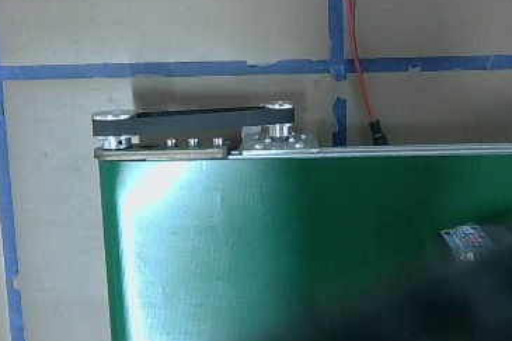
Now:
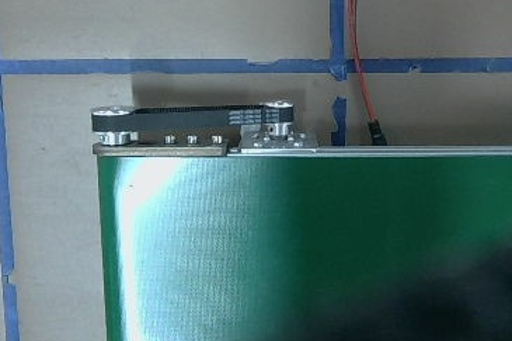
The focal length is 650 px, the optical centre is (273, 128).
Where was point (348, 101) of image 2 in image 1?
[348, 101]
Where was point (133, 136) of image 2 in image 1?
[135, 140]
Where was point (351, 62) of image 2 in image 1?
[351, 62]
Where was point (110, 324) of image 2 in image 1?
[114, 328]
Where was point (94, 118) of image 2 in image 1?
[95, 123]
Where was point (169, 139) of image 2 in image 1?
[169, 142]
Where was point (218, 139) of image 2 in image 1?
[218, 142]
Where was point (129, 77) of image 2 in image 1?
[130, 81]
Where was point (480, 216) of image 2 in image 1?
[482, 214]
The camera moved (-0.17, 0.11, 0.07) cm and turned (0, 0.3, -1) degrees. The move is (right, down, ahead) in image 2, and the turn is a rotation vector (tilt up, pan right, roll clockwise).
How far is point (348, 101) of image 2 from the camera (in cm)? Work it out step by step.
In image 1: (348, 101)
Lens distortion: small
Corrected for the turn = (348, 101) rotated by (0, -0.3, 1) degrees = (345, 102)
Disparity in x = 345 − 348 = -3 px, too small to triangulate
Depth ≈ 45.3 cm
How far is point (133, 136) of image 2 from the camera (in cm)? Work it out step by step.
In image 1: (135, 140)
Lens distortion: small
Corrected for the turn = (135, 140) rotated by (0, -0.3, 1) degrees = (131, 138)
Disparity in x = 131 − 133 = -2 px, too small to triangulate
Depth ≈ 39.2 cm
